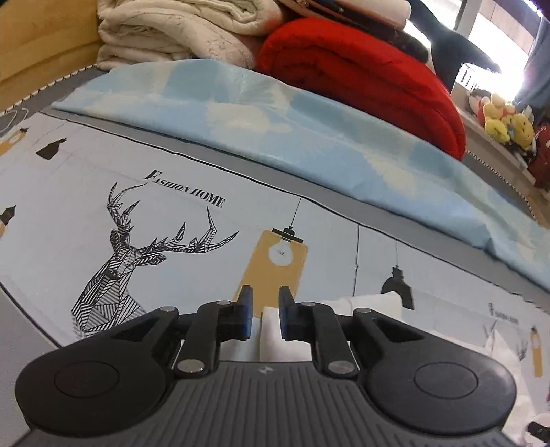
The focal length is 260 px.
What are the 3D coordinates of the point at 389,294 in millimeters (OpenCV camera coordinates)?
(144, 75, 276)

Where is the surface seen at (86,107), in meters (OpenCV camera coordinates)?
(-0.413, -0.282, 0.417)

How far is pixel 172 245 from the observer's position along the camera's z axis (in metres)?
0.276

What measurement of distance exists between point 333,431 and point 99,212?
33.9 centimetres

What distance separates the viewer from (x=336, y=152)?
1.452 feet

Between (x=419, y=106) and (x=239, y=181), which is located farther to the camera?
(x=419, y=106)

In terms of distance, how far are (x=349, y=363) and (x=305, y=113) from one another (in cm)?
51.9

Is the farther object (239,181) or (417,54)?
(417,54)

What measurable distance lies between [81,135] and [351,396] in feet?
1.804

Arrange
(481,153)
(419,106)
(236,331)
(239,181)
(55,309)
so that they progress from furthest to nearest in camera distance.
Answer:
1. (481,153)
2. (419,106)
3. (239,181)
4. (55,309)
5. (236,331)

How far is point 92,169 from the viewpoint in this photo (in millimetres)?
324

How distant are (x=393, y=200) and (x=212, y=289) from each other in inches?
13.39

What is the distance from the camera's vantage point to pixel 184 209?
31.4 cm

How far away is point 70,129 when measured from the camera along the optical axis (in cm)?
38.0

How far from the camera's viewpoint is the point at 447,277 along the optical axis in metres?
0.343

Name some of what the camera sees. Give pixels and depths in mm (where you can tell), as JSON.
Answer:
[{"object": "garment", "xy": [371, 303]}, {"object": "rolled red blanket", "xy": [361, 79], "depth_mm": 447}, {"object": "light blue blanket", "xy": [275, 113], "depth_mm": 473}]

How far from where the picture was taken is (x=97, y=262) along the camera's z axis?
236mm

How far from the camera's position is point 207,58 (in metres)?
0.461
